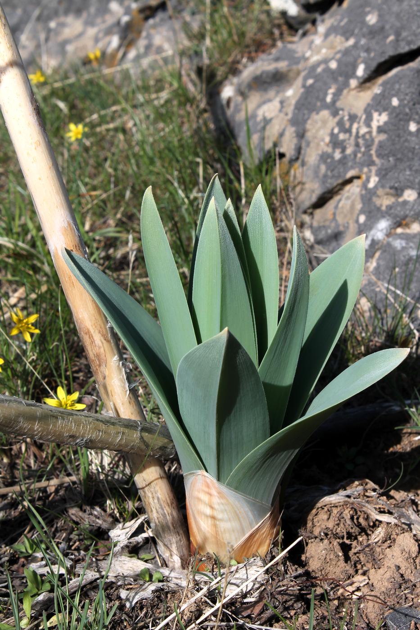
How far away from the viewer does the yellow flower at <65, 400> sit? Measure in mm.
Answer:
576 millimetres
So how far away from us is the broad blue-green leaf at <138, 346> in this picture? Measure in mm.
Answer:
492 millimetres
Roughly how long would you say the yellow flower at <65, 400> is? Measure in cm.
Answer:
3.3 centimetres
